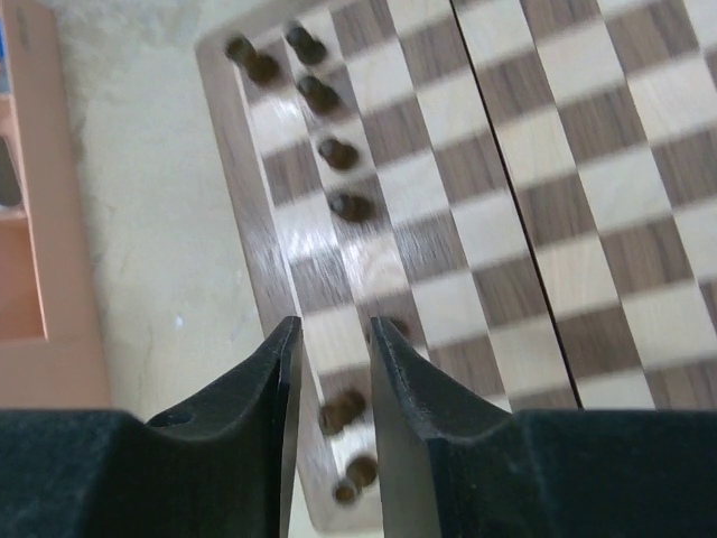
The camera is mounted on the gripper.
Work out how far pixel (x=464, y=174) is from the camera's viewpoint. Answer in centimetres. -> Roughly 23.5 cm from the viewpoint.
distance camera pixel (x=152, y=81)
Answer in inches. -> Its depth is about 12.7 in.
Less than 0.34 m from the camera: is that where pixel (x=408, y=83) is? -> Yes.
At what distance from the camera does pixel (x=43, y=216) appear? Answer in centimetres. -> Approximately 30.4 cm.
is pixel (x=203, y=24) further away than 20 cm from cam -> Yes.
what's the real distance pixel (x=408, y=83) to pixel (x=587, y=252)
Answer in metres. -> It comes to 0.118 m.
